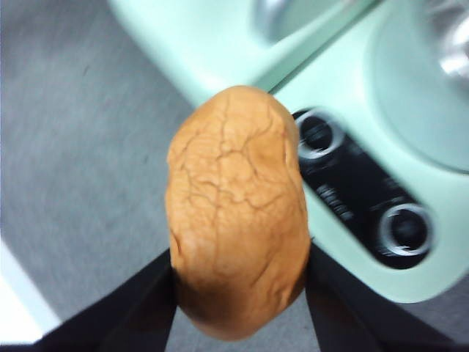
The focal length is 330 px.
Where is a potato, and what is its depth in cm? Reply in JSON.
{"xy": [235, 213], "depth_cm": 9.7}
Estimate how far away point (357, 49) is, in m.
0.25
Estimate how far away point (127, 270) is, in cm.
28.9
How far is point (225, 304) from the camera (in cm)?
9.6
